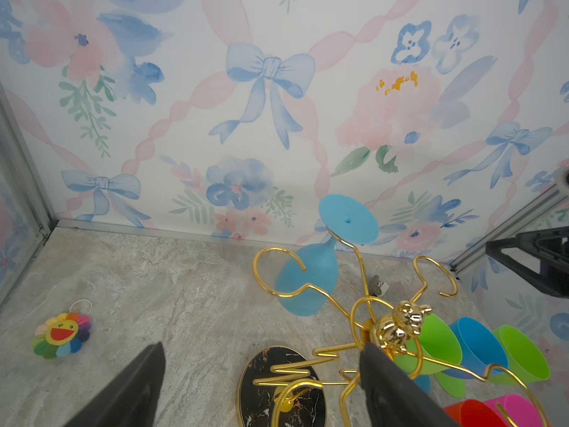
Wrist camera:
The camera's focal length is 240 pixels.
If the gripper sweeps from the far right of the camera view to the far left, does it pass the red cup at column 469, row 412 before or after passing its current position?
before
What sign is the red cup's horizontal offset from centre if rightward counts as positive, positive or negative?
positive
